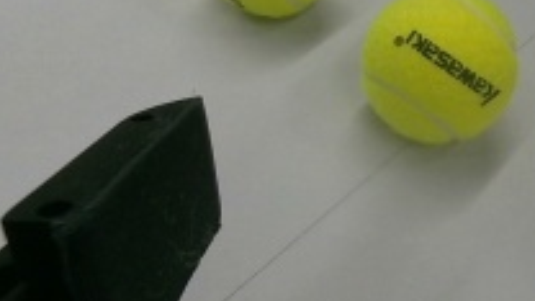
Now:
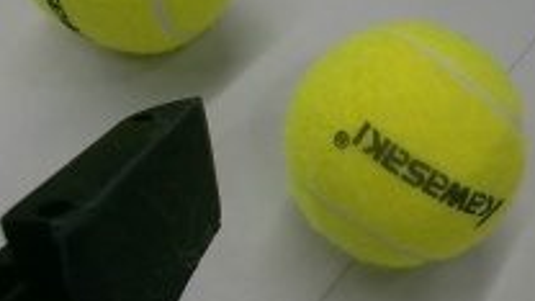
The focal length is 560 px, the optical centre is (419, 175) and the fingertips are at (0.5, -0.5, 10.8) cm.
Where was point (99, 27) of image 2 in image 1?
out of view
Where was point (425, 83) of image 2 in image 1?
[451, 9]
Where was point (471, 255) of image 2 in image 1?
[481, 142]
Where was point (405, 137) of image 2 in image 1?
[437, 37]
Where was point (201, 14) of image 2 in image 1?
out of view
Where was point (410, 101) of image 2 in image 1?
[441, 18]
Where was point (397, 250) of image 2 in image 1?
[430, 119]
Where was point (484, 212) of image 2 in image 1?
[486, 94]
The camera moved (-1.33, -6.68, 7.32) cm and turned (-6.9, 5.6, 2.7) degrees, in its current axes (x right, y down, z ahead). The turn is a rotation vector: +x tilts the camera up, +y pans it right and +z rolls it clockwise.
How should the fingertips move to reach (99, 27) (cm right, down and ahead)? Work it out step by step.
Match in image 1: out of view, so can't triangulate
Estimated depth ≈ 16.4 cm
Right of the camera = (x - centre x) × depth / focal length = (99 - 419) × 16.4 / 560 = -9.4 cm
Down from the camera = (y - centre y) × depth / focal length = (27 - 175) × 16.4 / 560 = -4.3 cm
Offset = (right, down, depth) - fingertips = (-9.4, -4.3, 16.4) - (0.5, -0.5, 10.8) = (-9.9, -3.8, 5.6) cm
Would the fingertips close on that exact spot? no
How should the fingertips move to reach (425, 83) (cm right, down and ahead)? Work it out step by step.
Match in image 1: (451, 9)
Lens distortion: small
Corrected for the turn = (451, 9) rotated by (6.9, -5.6, -2.7) degrees = (387, -68)
Disparity in y = -68 - 83 = -151 px
Pixels from centre = -68 - 175 = -243 px
Depth = (focal length × move down - pixels from centre × move ahead) / disparity = (560 × (-6.68) - (-243) × 7.32) / (-151) = (-3740.8 - (-1778.76)) / (-151) = -1962.04 / (-151) = 13.0 cm
Right of the camera = (x - centre x) × depth / focal length = (425 - 419) × 13.0 / 560 = 0.1 cm
Down from the camera = (y - centre y) × depth / focal length = (83 - 175) × 13.0 / 560 = -2.1 cm
Offset = (right, down, depth) - fingertips = (0.1, -2.1, 13.0) - (0.5, -0.5, 10.8) = (-0.4, -1.6, 2.2) cm
Would the fingertips close on that exact spot? no
